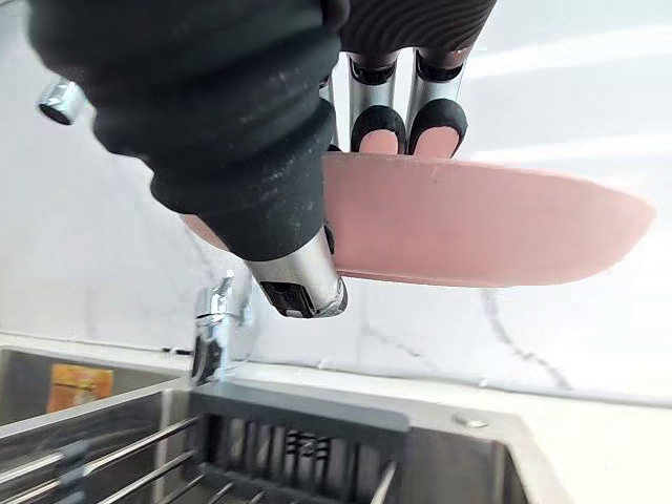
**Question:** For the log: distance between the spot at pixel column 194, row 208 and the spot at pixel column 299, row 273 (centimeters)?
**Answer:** Looks like 3 cm.

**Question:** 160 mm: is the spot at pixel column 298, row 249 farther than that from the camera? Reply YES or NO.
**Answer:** NO

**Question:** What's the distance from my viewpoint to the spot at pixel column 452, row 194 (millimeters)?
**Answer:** 77 mm, roughly.

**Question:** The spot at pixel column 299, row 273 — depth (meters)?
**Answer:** The camera is 0.07 m from the spot at pixel column 299, row 273.

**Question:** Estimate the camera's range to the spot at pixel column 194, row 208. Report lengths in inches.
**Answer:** Estimated at 2 in.

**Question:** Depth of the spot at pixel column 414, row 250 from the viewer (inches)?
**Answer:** About 3 in.

